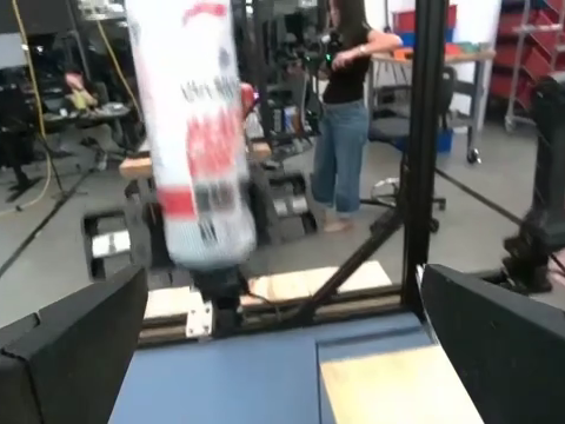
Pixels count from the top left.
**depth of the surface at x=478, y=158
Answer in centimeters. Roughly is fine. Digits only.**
378

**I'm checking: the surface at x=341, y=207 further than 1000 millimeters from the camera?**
yes

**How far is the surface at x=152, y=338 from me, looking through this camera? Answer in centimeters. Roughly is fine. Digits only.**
73

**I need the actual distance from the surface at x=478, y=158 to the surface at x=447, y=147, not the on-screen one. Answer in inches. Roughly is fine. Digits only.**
11

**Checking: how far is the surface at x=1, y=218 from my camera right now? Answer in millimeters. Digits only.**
3282

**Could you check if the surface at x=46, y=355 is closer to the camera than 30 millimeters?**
no

